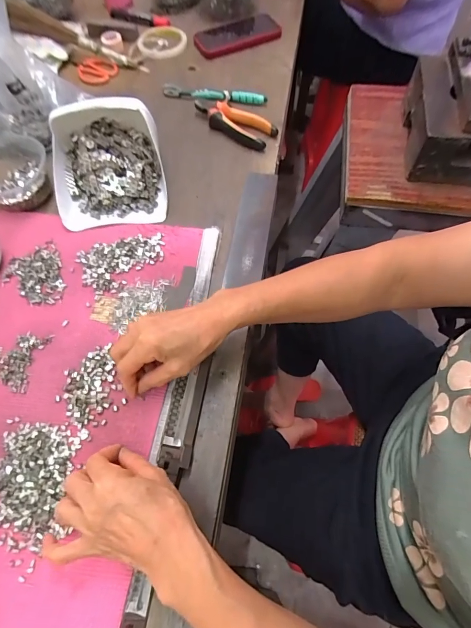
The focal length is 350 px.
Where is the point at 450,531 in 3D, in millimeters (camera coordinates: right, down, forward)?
(154, 157, 240)

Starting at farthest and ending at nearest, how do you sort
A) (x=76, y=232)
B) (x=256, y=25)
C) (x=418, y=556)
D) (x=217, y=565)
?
(x=256, y=25), (x=76, y=232), (x=418, y=556), (x=217, y=565)

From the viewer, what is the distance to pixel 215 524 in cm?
33.1

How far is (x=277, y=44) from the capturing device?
2.360 ft

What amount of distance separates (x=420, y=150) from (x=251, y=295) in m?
0.389

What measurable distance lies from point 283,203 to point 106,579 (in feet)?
4.422

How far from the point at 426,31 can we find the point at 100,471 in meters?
1.229

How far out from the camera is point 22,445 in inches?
14.12

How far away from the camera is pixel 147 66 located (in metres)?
0.703

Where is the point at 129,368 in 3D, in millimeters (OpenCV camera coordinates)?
(-104, 56, 339)

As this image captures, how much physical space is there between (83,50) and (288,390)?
820mm

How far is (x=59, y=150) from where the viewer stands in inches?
20.89

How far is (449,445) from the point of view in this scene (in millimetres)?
288

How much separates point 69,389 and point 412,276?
392 millimetres

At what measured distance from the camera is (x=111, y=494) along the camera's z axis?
27.0 centimetres

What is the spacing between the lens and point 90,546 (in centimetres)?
27.3

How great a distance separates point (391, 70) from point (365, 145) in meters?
0.665

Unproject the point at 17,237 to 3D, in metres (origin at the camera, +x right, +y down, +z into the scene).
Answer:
(-0.304, -0.103, 0.493)

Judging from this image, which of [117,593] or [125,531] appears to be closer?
[125,531]

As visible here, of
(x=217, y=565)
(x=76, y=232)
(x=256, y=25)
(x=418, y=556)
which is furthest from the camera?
(x=256, y=25)

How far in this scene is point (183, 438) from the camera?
0.354m

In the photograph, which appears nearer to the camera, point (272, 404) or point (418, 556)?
point (418, 556)

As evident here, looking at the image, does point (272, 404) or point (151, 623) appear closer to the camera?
point (151, 623)
